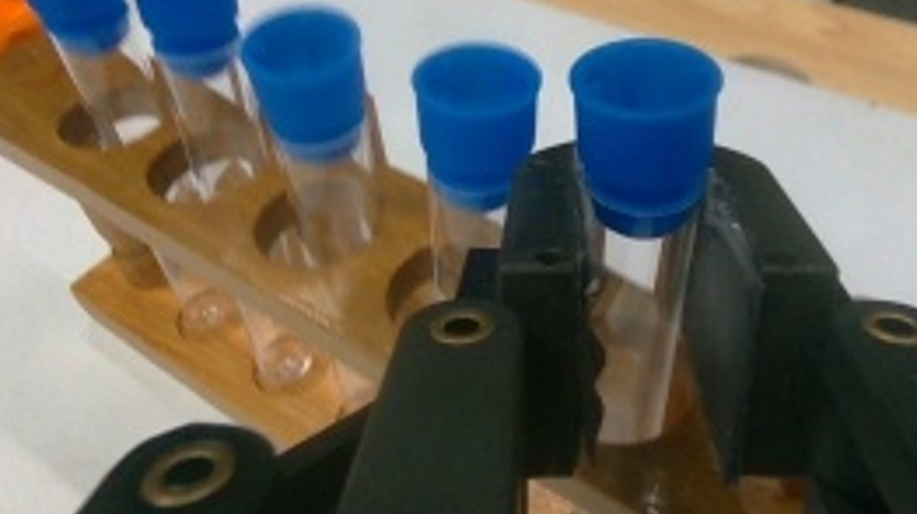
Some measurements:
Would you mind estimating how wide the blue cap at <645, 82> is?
roughly 1.2 cm
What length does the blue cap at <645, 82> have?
roughly 1.9 cm
